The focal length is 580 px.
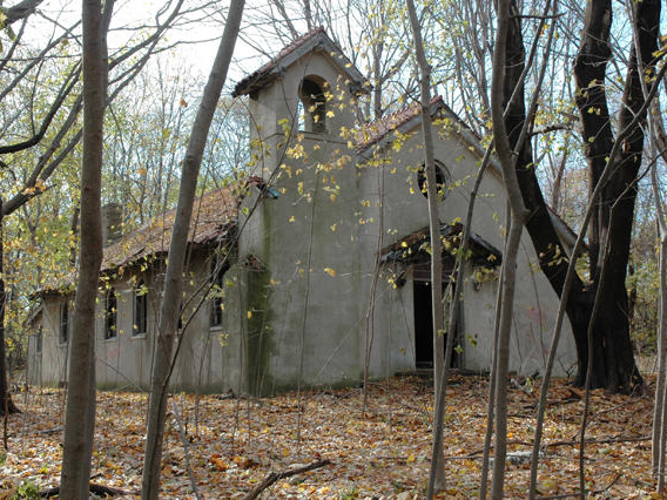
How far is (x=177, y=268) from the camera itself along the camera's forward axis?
2.92m

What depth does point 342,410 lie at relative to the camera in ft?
33.0

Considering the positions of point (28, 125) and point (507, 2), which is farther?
point (28, 125)

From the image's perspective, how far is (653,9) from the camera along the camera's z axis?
953 cm

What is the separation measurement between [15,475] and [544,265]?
856 cm

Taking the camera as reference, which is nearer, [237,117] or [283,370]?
[283,370]

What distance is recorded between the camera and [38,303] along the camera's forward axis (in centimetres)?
2025

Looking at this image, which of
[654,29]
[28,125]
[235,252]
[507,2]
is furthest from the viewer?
[28,125]

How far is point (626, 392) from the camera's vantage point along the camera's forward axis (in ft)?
33.1

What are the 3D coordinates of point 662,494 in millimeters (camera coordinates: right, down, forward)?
(2469, 1836, 4417)

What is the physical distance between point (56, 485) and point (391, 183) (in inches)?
402

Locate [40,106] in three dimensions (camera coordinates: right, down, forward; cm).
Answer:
(-854, -419, 1683)

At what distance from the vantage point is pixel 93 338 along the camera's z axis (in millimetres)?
2497

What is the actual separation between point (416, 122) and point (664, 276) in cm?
1034

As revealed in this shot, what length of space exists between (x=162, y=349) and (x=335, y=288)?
9866 mm

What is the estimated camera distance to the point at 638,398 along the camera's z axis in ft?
32.3

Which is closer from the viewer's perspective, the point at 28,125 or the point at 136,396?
the point at 136,396

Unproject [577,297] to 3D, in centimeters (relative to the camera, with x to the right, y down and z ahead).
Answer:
(445, 87, 1072)

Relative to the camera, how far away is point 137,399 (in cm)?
1342

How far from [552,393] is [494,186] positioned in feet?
20.8

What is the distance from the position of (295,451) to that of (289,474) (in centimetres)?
300

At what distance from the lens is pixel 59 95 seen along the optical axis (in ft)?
34.0

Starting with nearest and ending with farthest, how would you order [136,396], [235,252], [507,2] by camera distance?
1. [507,2]
2. [235,252]
3. [136,396]
